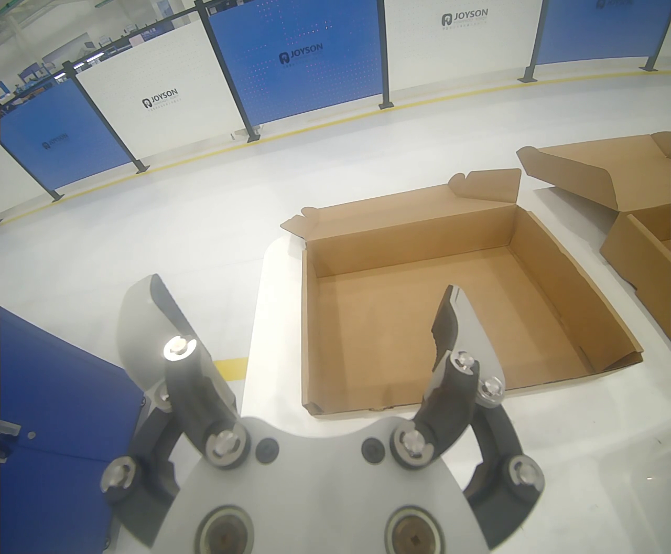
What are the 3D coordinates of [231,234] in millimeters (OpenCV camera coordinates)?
(-676, -301, 1807)

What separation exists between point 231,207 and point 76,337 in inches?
53.48

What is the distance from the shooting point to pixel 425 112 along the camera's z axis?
2.401 metres

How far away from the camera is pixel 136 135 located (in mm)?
2738

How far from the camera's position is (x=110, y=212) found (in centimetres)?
249.8

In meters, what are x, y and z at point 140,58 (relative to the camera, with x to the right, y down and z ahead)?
(-1.751, -2.062, 2.170)

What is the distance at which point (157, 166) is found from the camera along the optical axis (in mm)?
3042

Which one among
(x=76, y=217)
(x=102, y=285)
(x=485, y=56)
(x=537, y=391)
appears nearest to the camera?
(x=537, y=391)

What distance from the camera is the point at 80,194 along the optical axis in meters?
3.085

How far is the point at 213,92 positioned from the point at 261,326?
10.066 feet

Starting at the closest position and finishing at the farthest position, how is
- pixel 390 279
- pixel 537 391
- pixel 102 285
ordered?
1. pixel 537 391
2. pixel 390 279
3. pixel 102 285

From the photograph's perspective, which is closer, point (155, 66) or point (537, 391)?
point (537, 391)

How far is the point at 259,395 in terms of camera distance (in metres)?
0.309

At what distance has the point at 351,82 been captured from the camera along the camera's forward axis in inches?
97.89

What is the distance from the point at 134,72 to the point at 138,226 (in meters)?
1.558

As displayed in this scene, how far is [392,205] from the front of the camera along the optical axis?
1.795ft

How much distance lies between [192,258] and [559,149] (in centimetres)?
187.8

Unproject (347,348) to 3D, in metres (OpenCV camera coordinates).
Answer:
(0.029, 0.094, 0.327)

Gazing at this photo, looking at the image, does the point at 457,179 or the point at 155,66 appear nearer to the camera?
the point at 457,179

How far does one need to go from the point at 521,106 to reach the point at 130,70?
145.54 inches

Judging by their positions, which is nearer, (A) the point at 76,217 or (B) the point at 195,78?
(B) the point at 195,78

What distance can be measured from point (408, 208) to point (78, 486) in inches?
53.05

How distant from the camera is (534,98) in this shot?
7.126 feet
